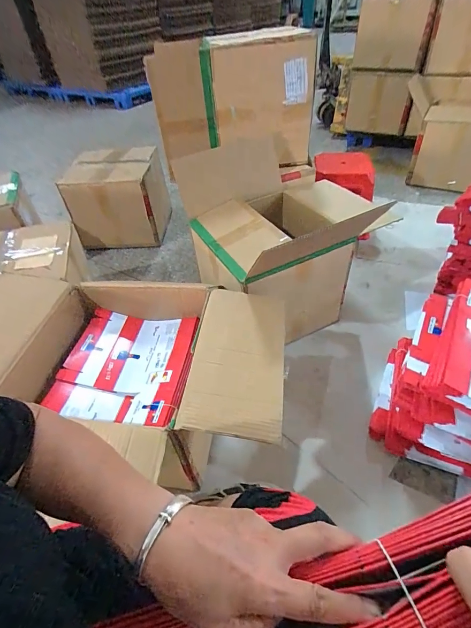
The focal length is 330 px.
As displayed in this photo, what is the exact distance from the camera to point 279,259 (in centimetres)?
77.0

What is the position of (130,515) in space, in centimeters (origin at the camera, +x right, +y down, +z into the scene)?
(-7.6, 14.6, 24.0)

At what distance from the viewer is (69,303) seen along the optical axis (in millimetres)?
915

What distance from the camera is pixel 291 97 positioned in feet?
4.153

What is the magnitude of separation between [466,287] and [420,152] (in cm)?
158.2

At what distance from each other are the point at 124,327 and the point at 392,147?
2272mm

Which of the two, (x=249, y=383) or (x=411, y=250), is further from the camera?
(x=411, y=250)

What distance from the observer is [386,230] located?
5.697ft

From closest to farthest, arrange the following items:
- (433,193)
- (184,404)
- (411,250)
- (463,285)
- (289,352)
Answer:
(184,404) < (463,285) < (289,352) < (411,250) < (433,193)

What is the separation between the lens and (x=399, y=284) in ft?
4.439

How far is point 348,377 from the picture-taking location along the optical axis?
1.036m

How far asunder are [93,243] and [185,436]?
1.423 m

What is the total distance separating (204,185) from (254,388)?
0.821m

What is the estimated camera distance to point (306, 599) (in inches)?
8.16

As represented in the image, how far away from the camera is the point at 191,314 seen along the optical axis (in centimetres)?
91.4

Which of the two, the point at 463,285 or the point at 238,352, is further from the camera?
the point at 463,285

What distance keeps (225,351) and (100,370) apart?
333 mm

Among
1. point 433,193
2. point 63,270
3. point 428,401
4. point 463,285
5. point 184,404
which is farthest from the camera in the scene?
point 433,193

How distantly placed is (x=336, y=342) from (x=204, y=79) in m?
1.082

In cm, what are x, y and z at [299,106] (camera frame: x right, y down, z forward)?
(22.9, -73.5, 117.1)

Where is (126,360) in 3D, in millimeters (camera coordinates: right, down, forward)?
(-283, 120, 854)

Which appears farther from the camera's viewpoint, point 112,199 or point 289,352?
point 112,199

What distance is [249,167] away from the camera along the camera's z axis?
47.69 inches
